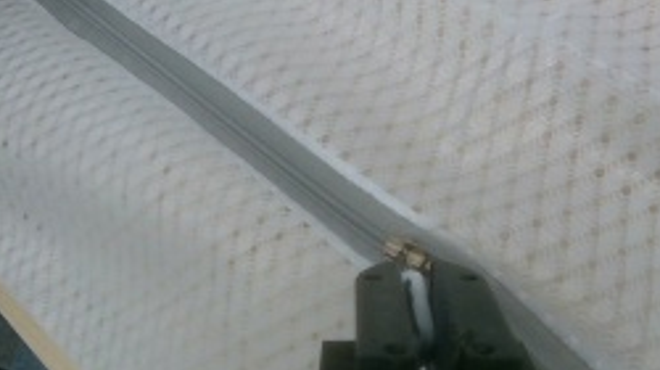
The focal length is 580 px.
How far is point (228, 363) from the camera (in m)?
0.165
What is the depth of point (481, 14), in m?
0.154
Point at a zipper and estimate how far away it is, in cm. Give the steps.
Location: (349, 207)
Endpoints: (347, 243), (382, 194)
Size in the image = sqrt((382 - 347)^2 + (243 - 194)^2) = 60 px
Real size ≈ 1.7 cm
Depth = focal length * real size / size in the image = 580 * 1.7 / 60 = 16.4 cm
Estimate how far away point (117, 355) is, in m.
0.176
